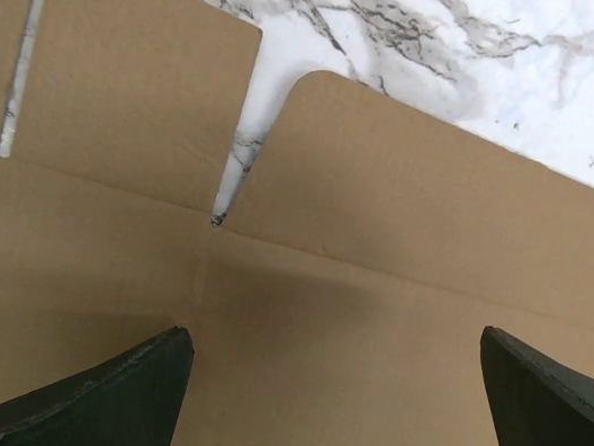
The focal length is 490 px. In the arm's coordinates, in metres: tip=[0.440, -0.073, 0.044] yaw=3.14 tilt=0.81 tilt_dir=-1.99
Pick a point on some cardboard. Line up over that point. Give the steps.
Cardboard: pixel (404, 237)
Where the gripper would land: (308, 319)
Offset right in the image ≈ 0.036 m
Offset up in the image ≈ 0.028 m
Image right, in the arm's axes = (cos(yaw), sin(yaw)) = (cos(3.14), sin(3.14)) = (-1.000, 0.002)
Image up, in the arm's axes = (-sin(yaw), cos(yaw)) = (-0.002, -1.000)
Move = offset right × image right + offset up × image up = 0.036 × (-1.000, 0.002) + 0.028 × (-0.002, -1.000) = (-0.036, -0.028) m
Goal = tip + move = (0.440, -0.073) + (-0.036, -0.028) = (0.404, -0.101) m
Length of the move = √((-0.036)² + (-0.028)²) = 0.046 m
Already lined up (within 0.02 m)? 0.046 ≥ 0.02, so no
